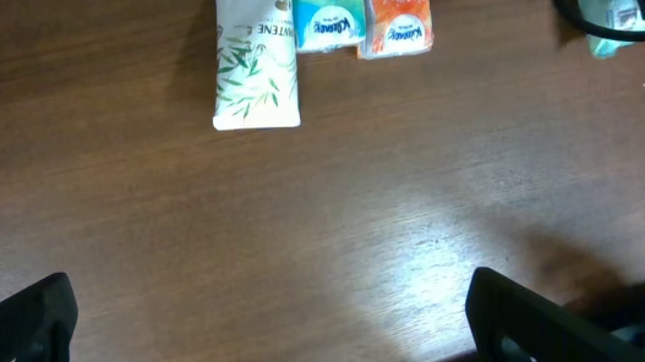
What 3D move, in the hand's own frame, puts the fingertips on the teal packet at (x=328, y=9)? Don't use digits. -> four centimetres to the right, then four centimetres up, then twenty-two centimetres forward
